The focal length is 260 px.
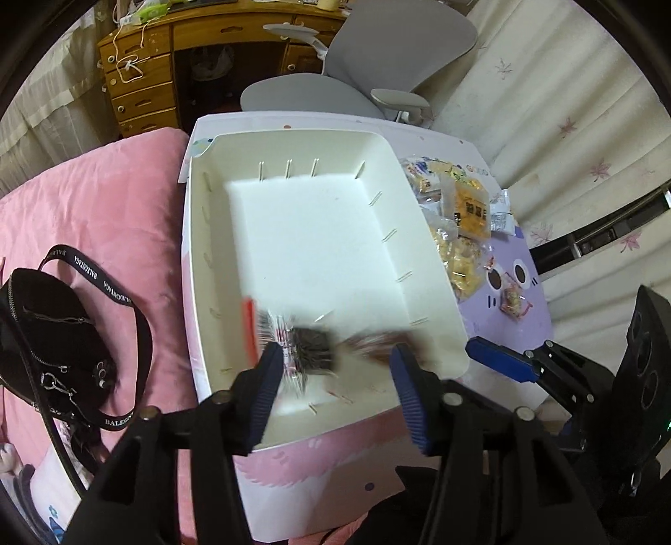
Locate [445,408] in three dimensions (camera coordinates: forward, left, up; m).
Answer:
(0.069, -0.035, -0.039)

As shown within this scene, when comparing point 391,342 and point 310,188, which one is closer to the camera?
point 391,342

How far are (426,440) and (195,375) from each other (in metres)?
0.26

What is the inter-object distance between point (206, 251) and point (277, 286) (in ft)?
0.30

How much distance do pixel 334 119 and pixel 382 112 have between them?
51.3cm

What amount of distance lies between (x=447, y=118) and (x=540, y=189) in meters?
0.36

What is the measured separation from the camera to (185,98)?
92.0 cm

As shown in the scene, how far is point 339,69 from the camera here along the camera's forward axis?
73.7 centimetres

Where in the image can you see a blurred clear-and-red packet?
[289, 339]

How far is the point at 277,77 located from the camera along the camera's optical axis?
71.6 cm

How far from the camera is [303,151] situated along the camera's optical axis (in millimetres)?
305

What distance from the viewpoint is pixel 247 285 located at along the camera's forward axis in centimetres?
28.3

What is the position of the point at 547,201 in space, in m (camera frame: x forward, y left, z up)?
(0.417, -0.485, 0.189)

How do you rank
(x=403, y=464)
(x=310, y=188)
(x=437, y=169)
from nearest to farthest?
1. (x=403, y=464)
2. (x=310, y=188)
3. (x=437, y=169)

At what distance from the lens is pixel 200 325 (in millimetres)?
183

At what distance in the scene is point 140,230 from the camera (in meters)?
0.38

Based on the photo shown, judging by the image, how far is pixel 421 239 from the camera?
280mm

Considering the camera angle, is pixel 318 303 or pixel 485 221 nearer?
pixel 318 303

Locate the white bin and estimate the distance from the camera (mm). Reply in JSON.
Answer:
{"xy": [435, 302], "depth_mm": 274}
